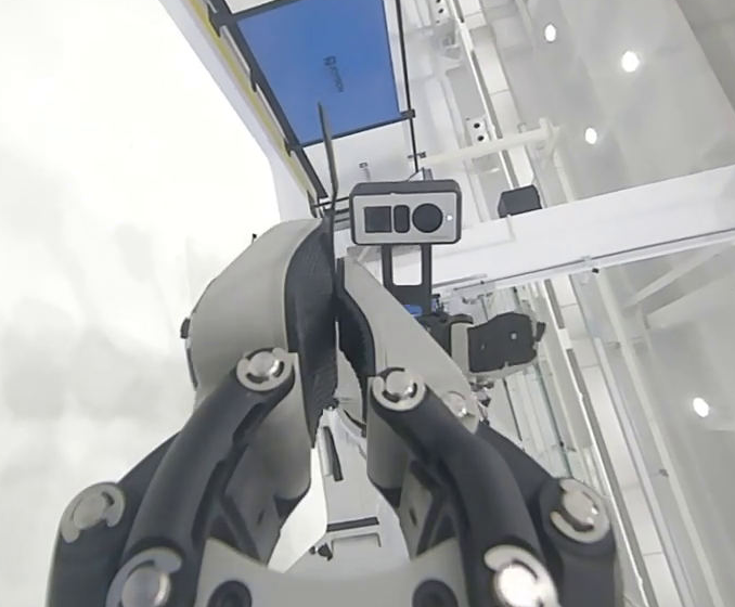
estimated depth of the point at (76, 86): 31 cm.
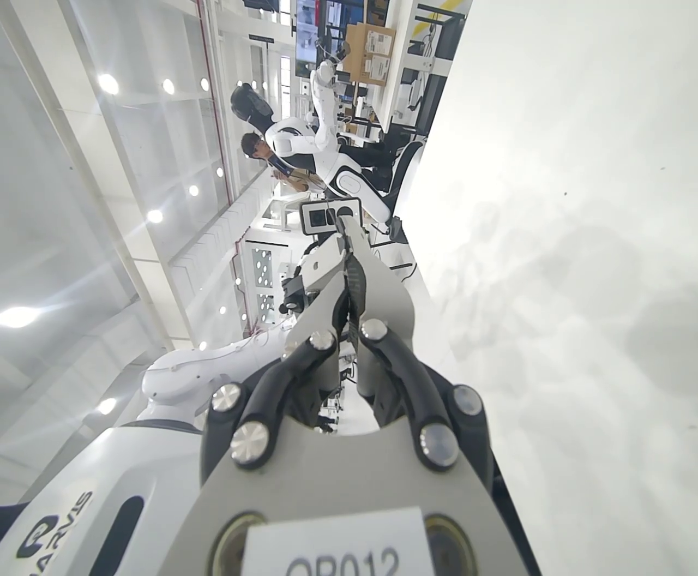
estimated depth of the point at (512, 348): 21 cm.
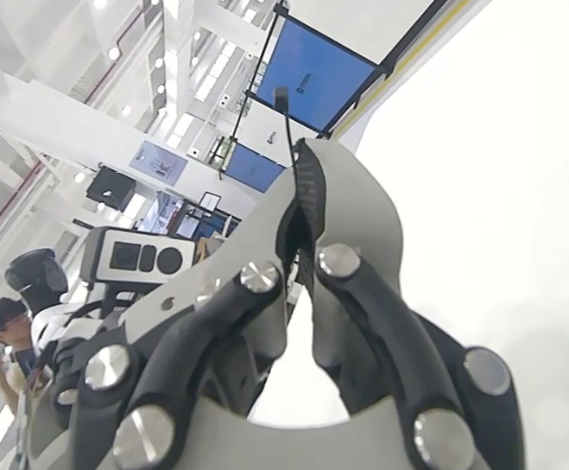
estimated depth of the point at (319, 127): 425 cm.
